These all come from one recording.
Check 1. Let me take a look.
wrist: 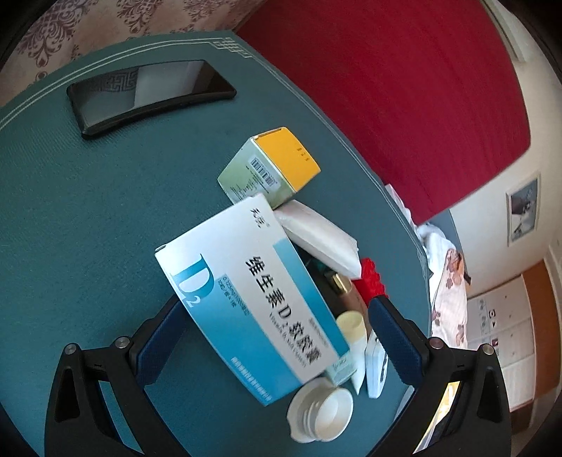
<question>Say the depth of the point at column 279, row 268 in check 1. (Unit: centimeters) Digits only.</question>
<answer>10.3</answer>
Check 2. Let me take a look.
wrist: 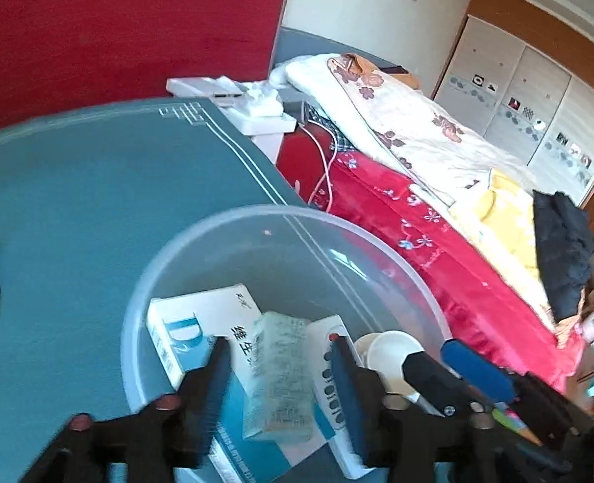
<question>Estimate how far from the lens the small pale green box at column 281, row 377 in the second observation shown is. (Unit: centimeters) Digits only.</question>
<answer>13.3</answer>
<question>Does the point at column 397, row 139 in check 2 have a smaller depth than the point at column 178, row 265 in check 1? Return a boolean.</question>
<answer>false</answer>
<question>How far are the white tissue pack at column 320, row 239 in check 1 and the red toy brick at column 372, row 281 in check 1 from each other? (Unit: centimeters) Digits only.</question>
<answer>11.5</answer>
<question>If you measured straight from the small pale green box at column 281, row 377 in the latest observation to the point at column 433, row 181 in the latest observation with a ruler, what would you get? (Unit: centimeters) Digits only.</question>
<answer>121.0</answer>
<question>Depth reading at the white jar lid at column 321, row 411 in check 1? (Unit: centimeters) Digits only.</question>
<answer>11.9</answer>
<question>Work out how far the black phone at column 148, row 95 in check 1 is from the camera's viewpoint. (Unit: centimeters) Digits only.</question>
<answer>12.8</answer>
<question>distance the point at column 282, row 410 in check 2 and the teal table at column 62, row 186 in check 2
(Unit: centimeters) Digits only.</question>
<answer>29.7</answer>
